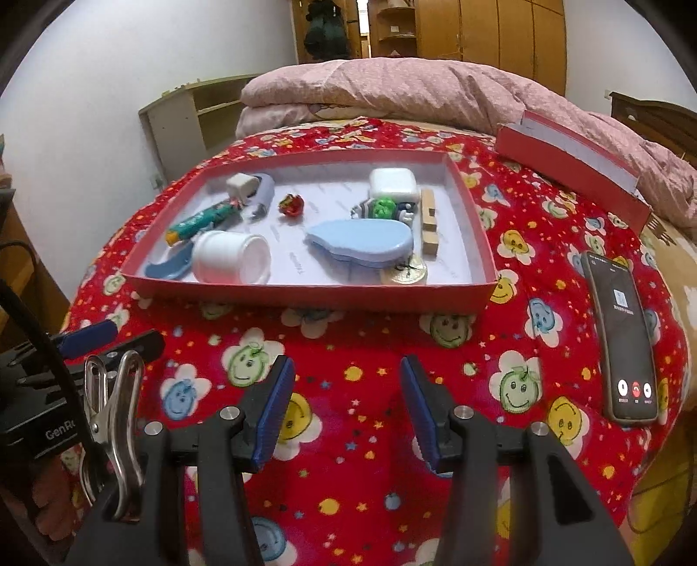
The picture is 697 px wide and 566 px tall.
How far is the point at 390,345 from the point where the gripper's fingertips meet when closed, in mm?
33

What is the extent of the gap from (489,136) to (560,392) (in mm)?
685

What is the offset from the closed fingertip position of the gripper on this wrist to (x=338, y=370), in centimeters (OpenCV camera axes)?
(-0.7, 0.6, 1.5)

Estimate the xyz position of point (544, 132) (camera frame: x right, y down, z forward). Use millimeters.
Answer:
(377, -308, 343)

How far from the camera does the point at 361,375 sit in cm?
14.1

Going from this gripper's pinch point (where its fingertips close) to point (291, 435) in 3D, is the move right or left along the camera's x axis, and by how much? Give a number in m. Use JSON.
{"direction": "left", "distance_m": 0.031}

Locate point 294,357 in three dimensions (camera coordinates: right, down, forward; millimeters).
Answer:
(-31, 38, 150)

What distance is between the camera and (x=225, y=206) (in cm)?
22.0

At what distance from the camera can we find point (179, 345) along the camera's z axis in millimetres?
160

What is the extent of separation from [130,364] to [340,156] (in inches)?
10.04

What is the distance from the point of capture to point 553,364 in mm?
123

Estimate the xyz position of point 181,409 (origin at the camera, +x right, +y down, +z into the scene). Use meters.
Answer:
(-0.104, 0.072, 0.131)

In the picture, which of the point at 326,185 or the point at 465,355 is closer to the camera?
the point at 465,355

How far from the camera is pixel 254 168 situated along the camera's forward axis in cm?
26.5

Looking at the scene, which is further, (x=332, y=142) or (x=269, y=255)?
(x=332, y=142)

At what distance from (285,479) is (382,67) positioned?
0.93 meters

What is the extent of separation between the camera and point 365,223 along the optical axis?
0.18 m

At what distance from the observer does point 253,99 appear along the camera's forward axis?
2.181ft

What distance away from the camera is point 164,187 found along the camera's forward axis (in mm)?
1221

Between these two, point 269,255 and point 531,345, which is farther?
point 269,255

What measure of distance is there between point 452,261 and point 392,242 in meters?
0.05

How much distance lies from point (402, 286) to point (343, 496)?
0.11 m

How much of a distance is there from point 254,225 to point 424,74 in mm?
712

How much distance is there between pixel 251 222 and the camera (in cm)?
23.1

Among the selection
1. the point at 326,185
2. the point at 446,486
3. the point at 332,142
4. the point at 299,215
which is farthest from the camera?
the point at 332,142

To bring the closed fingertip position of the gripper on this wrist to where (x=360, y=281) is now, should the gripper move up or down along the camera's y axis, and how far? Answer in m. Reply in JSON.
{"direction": "up", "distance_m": 0.044}

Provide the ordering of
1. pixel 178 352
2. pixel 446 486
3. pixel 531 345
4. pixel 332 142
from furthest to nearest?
pixel 332 142, pixel 178 352, pixel 531 345, pixel 446 486
